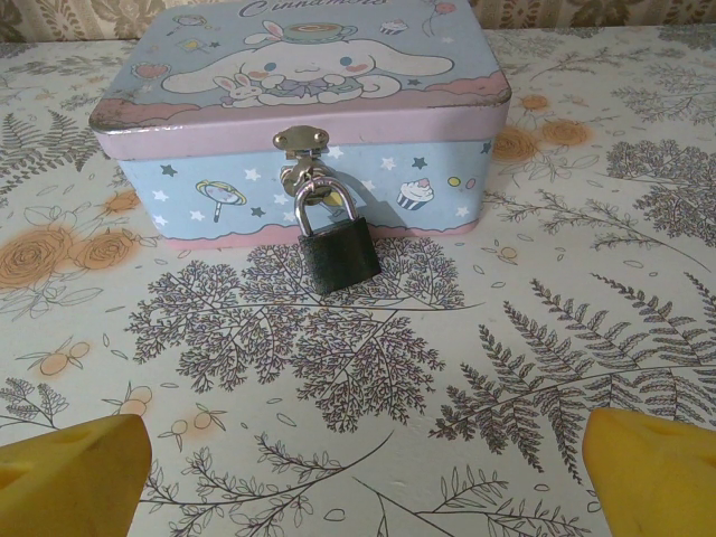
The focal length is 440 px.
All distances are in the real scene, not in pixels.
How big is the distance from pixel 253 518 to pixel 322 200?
12.9 centimetres

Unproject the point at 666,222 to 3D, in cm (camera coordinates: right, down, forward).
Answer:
(16.0, -2.4, 22.7)

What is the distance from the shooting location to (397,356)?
185mm

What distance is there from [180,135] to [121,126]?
0.024 m

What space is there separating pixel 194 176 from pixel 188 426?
10.5 centimetres

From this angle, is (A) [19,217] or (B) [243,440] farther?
(A) [19,217]

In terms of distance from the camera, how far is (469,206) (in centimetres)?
21.4

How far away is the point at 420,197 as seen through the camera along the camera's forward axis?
207 millimetres

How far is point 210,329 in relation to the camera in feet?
0.649

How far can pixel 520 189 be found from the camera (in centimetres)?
24.8

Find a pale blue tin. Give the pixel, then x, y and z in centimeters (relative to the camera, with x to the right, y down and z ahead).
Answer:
[201,169], at (-6.9, -4.3, 19.0)

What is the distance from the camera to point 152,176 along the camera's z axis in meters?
0.192

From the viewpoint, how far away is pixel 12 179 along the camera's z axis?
27.8 cm

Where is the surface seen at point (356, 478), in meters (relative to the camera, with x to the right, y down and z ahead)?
(-0.002, 0.075, 0.155)

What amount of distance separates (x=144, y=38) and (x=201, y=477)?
0.702 ft

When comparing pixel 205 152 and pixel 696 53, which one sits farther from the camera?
pixel 696 53

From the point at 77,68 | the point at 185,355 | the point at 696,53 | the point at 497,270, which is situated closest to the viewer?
the point at 185,355

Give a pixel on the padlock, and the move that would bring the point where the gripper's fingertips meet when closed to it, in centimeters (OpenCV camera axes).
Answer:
(339,255), offset (-1.1, -4.1, 10.6)

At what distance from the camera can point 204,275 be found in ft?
0.719
